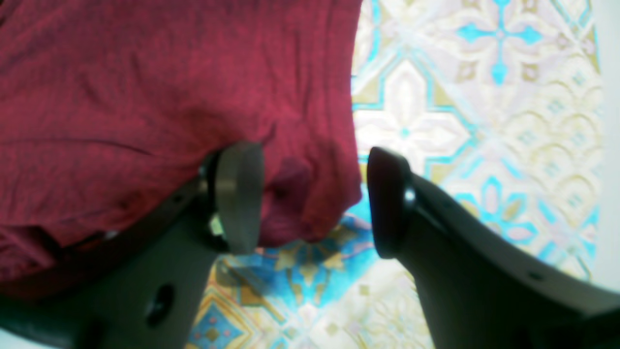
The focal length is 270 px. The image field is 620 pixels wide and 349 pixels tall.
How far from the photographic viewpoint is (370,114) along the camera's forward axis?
0.554 feet

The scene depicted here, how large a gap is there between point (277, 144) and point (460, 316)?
0.369 feet

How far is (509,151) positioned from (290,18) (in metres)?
0.166

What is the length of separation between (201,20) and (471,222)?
0.570ft

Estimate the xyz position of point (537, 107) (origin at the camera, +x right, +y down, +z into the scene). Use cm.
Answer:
(15.1, -4.4, 17.4)

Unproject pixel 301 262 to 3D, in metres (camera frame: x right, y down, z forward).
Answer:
(-0.006, 0.058, 0.174)

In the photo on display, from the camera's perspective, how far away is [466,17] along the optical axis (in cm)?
16.7

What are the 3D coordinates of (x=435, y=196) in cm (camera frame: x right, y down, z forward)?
(3.6, 0.6, 7.7)

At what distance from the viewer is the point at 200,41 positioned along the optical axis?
158 millimetres

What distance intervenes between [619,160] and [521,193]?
0.075 meters

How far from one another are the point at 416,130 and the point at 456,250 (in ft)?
0.401

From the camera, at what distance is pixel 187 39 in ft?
0.518

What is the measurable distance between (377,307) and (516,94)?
0.553ft

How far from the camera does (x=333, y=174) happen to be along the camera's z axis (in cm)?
15.1

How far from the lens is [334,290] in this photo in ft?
0.579

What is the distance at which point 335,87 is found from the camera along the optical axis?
0.163 metres

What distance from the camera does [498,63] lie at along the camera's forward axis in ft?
0.560

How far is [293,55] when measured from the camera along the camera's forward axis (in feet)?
0.532
